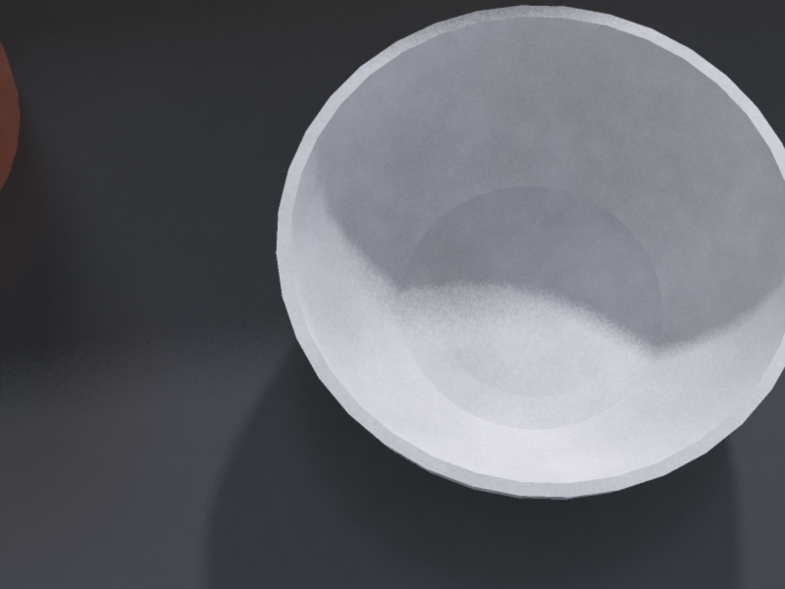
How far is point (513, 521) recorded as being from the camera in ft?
1.49

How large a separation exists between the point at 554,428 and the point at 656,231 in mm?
55

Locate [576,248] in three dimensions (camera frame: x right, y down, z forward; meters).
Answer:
(0.044, -0.011, 0.474)

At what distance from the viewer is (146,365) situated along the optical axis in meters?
0.47

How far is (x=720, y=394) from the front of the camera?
438 millimetres

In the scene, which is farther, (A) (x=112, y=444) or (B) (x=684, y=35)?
(B) (x=684, y=35)

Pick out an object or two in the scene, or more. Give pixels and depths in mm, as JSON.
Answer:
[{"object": "bowl", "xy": [539, 251], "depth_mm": 474}]

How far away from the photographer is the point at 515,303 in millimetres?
469

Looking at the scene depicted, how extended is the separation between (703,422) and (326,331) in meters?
0.09

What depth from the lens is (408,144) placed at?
0.47 meters

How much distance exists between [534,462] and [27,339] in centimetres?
12.4

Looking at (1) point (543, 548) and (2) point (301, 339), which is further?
(1) point (543, 548)

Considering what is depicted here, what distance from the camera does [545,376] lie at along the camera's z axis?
0.46 metres

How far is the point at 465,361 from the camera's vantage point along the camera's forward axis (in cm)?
46.3

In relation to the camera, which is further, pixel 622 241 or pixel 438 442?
pixel 622 241

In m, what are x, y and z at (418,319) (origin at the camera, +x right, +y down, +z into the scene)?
(0.006, 0.006, 0.467)

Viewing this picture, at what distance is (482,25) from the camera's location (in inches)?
17.84

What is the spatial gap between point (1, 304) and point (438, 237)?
10.5cm
